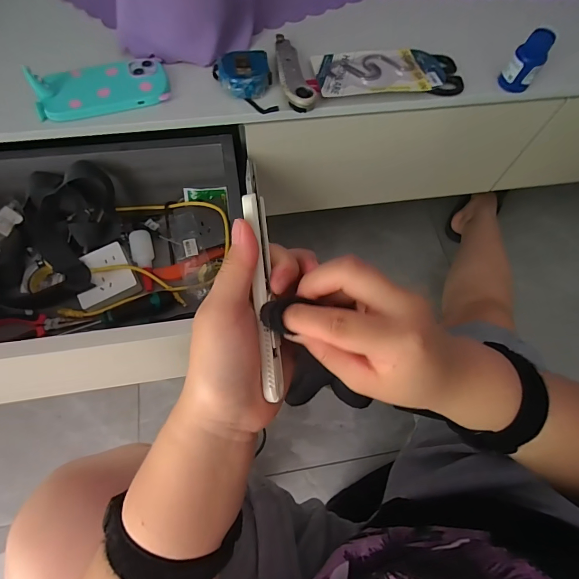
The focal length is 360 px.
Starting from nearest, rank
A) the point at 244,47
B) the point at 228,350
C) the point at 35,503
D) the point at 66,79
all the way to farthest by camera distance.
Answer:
1. the point at 228,350
2. the point at 35,503
3. the point at 66,79
4. the point at 244,47

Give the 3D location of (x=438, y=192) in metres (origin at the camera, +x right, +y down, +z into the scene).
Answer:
(0.350, -0.228, 0.833)

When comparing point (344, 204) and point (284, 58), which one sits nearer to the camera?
point (284, 58)

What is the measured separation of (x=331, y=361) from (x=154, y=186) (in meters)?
0.514

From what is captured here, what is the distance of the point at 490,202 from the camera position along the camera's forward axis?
0.853 metres

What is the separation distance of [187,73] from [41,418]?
2.344 ft

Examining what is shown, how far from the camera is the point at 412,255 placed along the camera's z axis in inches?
35.71

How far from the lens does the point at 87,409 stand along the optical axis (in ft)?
2.394

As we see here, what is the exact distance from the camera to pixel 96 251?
0.565 m

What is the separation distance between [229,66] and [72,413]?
71.1 centimetres

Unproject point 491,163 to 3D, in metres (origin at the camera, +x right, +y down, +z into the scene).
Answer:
(0.415, -0.258, 0.727)

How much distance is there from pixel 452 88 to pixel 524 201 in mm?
609

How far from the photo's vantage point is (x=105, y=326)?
0.532m

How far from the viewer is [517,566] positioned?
187 mm

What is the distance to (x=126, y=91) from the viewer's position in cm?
45.9

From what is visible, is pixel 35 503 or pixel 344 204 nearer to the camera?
pixel 35 503

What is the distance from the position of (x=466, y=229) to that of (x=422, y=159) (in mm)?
202

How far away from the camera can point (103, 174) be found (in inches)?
21.15

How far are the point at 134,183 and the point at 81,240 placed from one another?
12.3 centimetres

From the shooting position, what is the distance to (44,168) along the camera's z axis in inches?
20.22

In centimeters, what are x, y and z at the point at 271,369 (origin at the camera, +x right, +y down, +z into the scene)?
(-1.1, 4.7, 20.8)

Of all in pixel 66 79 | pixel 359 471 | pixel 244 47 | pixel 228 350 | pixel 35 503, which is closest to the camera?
pixel 228 350

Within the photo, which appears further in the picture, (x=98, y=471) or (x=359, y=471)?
(x=359, y=471)
